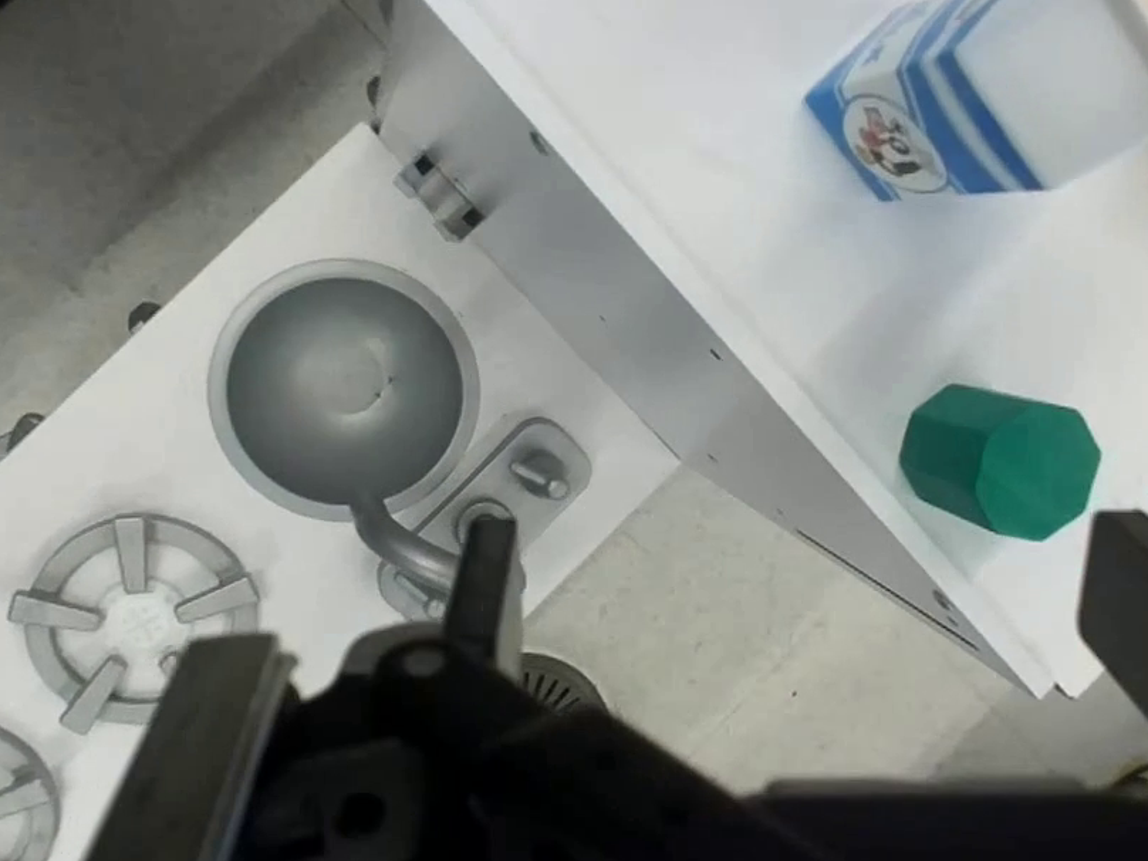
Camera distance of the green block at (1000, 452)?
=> approx. 28 cm
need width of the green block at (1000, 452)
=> approx. 4 cm
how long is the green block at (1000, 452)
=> approx. 5 cm
